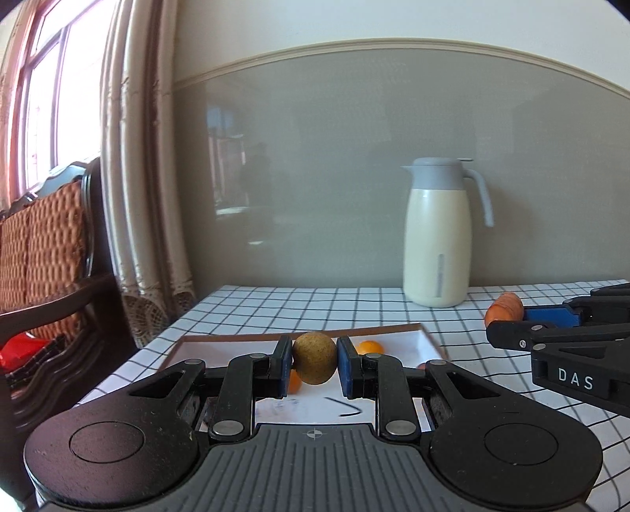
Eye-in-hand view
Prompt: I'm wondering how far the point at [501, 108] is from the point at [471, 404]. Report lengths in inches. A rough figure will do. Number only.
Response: 27

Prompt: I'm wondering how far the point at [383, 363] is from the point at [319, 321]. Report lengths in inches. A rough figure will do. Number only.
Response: 16

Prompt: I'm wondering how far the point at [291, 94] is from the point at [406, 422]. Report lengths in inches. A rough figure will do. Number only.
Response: 27

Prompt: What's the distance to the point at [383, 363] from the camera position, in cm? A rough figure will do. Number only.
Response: 10

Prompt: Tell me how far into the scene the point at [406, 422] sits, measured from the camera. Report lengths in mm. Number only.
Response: 62

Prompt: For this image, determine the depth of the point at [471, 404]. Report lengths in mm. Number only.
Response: 65

